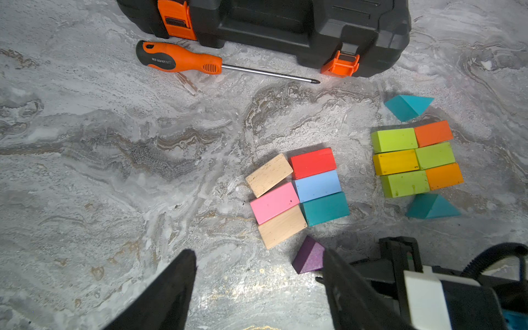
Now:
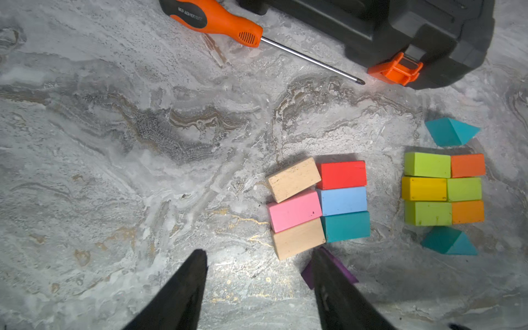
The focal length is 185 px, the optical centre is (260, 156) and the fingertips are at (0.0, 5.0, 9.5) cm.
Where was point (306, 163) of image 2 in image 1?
[277, 158]
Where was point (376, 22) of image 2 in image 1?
[308, 32]
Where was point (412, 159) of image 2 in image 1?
[376, 138]
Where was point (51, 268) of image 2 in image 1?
[73, 286]
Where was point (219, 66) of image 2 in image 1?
[192, 94]
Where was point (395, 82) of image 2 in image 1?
[346, 75]
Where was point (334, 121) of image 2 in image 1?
[298, 119]
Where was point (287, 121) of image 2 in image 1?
[257, 127]
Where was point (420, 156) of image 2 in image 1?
[383, 133]
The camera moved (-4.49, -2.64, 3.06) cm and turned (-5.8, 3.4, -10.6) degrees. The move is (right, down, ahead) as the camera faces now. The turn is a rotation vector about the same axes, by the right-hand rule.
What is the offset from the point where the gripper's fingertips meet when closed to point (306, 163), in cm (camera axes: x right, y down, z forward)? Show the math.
Match in image 1: (277, 158)
Lens distortion: small
Corrected for the turn = (277, 158) rotated by (5.8, -3.4, 10.6) degrees = (267, 141)
Shift in x = 267 - 306 = -39 px
Pixels from centre = 267 - 260 = 7 px
Depth = (focal length * move right - pixels from centre * move ahead) / shift = (185 * (-4.49) - 7 * 3.06) / (-39) = (-830.65 - 21.42) / (-39) = -852.07 / (-39) = 21.8 cm
Right of the camera = (x - centre x) * depth / focal length = (306 - 260) * 21.8 / 185 = 5.4 cm
Down from the camera = (y - centre y) * depth / focal length = (163 - 156) * 21.8 / 185 = 0.8 cm
From the fingertips = (right, down, depth) - fingertips = (5.4, 0.8, 21.8) - (0.0, 5.0, 9.5) = (5.4, -4.2, 12.3) cm
Is that point where the fingertips would close? no
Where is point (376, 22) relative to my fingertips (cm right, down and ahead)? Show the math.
Match in image 1: (308, 32)
Lens distortion: small
Corrected for the turn = (308, 32) rotated by (5.8, -3.4, 10.6) degrees = (324, 16)
Shift in x = 324 - 376 = -52 px
Pixels from centre = 324 - 260 = 64 px
Depth = (focal length * move right - pixels from centre * move ahead) / shift = (185 * (-4.49) - 64 * 3.06) / (-52) = (-830.65 - 195.84) / (-52) = -1026.49 / (-52) = 19.7 cm
Right of the camera ≈ 12.4 cm
Down from the camera ≈ -13.3 cm
From the fingertips = (right, down, depth) - fingertips = (12.4, -13.3, 19.7) - (0.0, 5.0, 9.5) = (12.4, -18.3, 10.2) cm
Is that point where the fingertips would close? no
